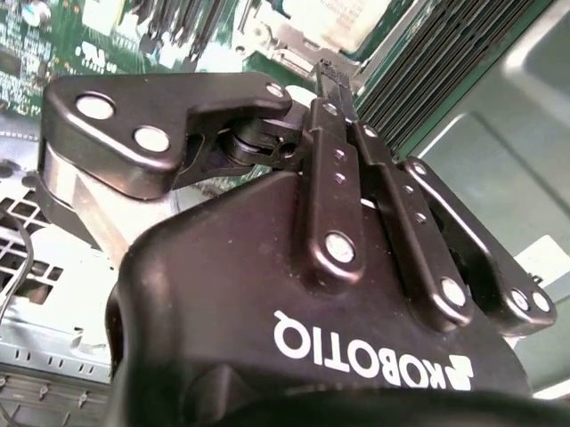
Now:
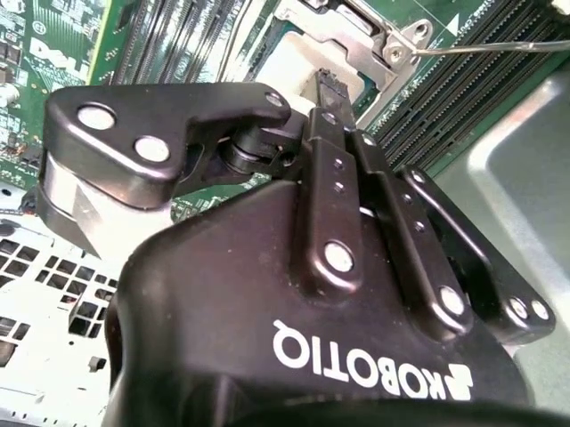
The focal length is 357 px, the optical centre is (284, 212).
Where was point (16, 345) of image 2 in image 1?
[51, 286]
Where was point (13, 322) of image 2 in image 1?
[46, 266]
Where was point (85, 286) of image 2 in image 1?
hidden
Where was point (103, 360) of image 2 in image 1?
hidden
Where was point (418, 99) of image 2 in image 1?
out of view
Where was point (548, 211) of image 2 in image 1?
out of view
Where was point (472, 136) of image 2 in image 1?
[507, 40]
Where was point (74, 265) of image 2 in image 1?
hidden
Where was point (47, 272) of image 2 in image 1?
hidden
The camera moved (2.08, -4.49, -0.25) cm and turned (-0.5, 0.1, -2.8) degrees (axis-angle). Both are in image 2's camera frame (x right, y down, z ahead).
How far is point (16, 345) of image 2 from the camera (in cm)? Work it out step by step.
Same point in image 1: (51, 286)
Lens distortion: small
Corrected for the turn = (51, 286) rotated by (0.5, -0.1, 2.8) degrees = (47, 271)
Parallax in y = 271 - 345 = -74 px
Pixels from centre = 271 - 212 = 59 px
Depth = (focal length × move down - pixels from centre × move ahead) / parallax = (357 × (-4.49) - 59 × (-0.25)) / (-74) = (-1602.93 - (-14.75)) / (-74) = -1588.18 / (-74) = 21.5 cm
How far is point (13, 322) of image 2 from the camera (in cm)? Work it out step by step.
Same point in image 1: (46, 266)
Lens distortion: small
Corrected for the turn = (46, 266) rotated by (0.5, -0.1, 2.8) degrees = (43, 251)
Parallax in y = 251 - 322 = -71 px
Pixels from centre = 251 - 212 = 39 px
Depth = (focal length × move down - pixels from centre × move ahead) / parallax = (357 × (-4.49) - 39 × (-0.25)) / (-71) = (-1602.93 - (-9.75)) / (-71) = -1593.18 / (-71) = 22.4 cm
